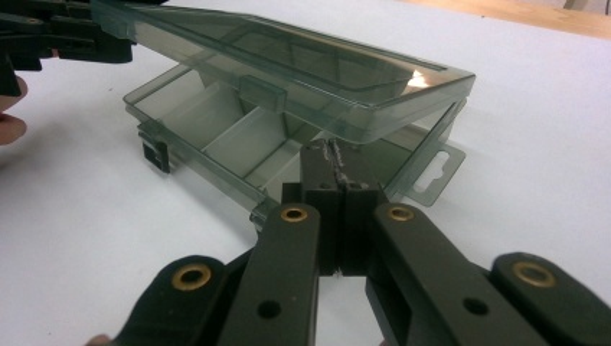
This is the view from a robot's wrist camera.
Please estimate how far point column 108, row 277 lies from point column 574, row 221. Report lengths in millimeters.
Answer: About 259 millimeters.
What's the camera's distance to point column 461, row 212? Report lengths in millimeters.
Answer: Depth: 179 millimeters.
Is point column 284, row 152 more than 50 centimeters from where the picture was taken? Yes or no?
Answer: No
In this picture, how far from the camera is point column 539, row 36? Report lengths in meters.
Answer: It's about 0.284 meters away.
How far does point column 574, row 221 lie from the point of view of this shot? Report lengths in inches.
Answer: Looks like 6.5 inches.
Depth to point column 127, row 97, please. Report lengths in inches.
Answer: The depth is 8.8 inches.
